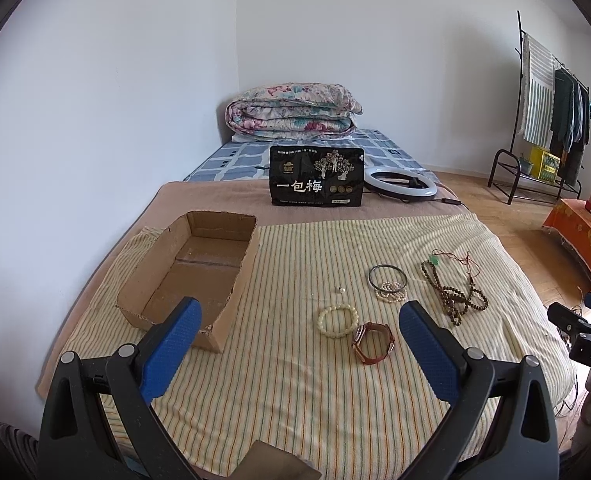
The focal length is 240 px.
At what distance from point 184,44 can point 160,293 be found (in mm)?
947

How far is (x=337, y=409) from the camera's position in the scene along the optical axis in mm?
230

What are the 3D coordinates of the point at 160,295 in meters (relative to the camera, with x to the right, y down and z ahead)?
(-0.233, 0.097, 0.362)

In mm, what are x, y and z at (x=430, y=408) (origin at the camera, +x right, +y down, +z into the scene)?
(166, 212, 209)

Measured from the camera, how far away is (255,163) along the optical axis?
3.071ft

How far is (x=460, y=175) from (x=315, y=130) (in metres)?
1.51

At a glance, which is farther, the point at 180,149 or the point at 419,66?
the point at 419,66

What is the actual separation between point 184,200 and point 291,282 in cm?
45.0

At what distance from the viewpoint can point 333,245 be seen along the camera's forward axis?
0.48 m

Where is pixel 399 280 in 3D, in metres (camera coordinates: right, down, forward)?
(0.183, 0.071, 0.394)

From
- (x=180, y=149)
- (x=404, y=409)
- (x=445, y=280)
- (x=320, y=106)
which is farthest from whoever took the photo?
(x=320, y=106)

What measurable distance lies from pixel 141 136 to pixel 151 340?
0.72 m

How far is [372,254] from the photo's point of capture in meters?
0.45

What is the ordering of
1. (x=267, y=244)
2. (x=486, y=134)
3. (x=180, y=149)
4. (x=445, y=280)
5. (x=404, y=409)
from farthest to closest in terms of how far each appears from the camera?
(x=486, y=134) > (x=180, y=149) > (x=267, y=244) > (x=445, y=280) > (x=404, y=409)

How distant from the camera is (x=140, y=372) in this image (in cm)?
5.9

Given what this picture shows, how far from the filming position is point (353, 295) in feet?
1.23

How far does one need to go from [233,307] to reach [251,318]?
0.114 ft

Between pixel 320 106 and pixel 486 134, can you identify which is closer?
pixel 320 106

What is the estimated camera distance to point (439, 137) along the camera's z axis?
1.62m

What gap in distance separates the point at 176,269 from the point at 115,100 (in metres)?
0.47

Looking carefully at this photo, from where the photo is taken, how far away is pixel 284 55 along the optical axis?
4.345 ft

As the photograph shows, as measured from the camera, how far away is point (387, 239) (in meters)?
0.49

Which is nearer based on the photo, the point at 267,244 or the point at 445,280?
the point at 445,280
